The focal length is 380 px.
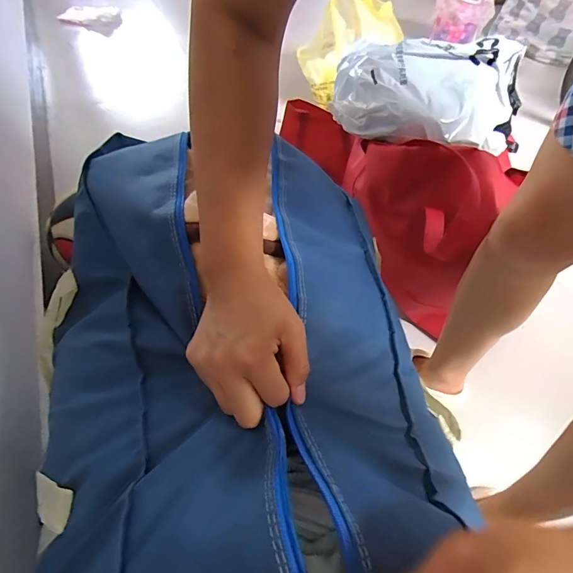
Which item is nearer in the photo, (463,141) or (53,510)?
(53,510)

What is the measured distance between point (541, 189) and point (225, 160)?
0.35 meters

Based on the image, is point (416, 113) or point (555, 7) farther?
point (555, 7)

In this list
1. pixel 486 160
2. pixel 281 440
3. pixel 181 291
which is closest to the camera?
pixel 281 440

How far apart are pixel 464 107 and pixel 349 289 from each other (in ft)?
1.46

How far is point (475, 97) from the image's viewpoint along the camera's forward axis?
0.64 m

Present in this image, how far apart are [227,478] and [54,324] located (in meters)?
0.32

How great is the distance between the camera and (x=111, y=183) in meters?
0.41

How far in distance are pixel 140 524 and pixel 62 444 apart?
0.432ft

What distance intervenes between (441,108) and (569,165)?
0.930ft

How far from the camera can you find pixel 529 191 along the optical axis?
43.8 cm

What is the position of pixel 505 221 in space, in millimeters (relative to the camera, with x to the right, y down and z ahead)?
(265, -78, 465)

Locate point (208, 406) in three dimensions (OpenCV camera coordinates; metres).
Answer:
(-0.061, 0.094, 0.301)

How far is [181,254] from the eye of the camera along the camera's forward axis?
342 mm

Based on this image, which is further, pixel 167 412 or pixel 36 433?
pixel 36 433

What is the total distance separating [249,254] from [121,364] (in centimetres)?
15.4

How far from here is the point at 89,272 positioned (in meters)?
0.40

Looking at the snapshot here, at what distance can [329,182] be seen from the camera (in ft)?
1.60

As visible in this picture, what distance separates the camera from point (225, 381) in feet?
0.87

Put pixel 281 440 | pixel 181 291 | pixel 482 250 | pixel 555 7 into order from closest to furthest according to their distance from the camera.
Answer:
pixel 281 440, pixel 181 291, pixel 482 250, pixel 555 7

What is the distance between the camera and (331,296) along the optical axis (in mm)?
357

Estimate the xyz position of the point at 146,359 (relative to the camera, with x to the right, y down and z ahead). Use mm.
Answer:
(-120, 63, 330)

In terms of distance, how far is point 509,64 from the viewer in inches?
26.37
